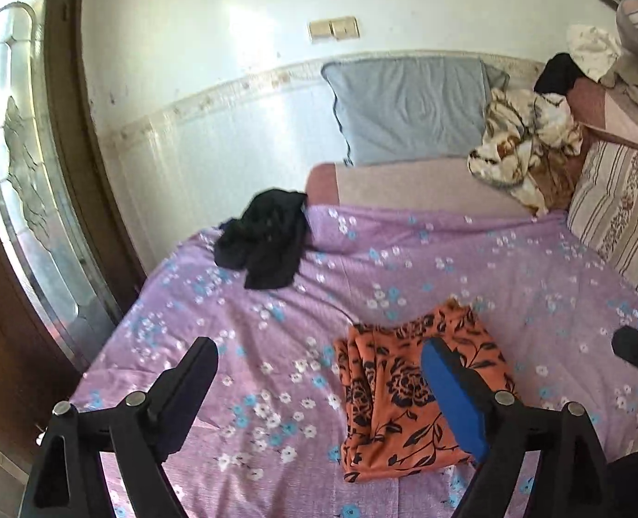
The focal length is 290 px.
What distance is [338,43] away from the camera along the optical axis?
78.5cm

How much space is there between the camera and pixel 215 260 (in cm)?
76.8

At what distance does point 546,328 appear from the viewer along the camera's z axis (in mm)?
387

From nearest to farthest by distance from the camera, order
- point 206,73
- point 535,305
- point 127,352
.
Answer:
point 535,305, point 127,352, point 206,73

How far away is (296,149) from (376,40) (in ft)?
1.689

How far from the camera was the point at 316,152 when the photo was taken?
97.6 centimetres

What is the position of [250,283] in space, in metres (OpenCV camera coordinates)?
(-0.168, 0.061, 0.683)

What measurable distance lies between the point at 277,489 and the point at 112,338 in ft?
1.985

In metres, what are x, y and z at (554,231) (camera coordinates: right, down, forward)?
(0.721, -0.089, 0.646)

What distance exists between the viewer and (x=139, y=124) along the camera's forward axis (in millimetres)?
918

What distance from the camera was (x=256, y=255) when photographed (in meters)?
0.709

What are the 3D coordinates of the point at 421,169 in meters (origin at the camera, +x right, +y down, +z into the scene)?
(0.307, -0.270, 0.789)

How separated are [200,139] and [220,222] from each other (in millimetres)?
357

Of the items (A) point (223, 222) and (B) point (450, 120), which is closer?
(B) point (450, 120)

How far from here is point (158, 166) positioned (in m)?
1.015

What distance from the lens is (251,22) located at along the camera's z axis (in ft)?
2.441

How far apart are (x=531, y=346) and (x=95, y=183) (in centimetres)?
145.7

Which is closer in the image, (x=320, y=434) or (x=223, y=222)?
(x=320, y=434)

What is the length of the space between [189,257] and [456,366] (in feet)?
2.971

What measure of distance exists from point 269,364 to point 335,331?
0.442ft

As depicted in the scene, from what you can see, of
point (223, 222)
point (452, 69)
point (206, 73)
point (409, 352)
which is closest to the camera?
point (409, 352)

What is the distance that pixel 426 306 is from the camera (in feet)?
1.731
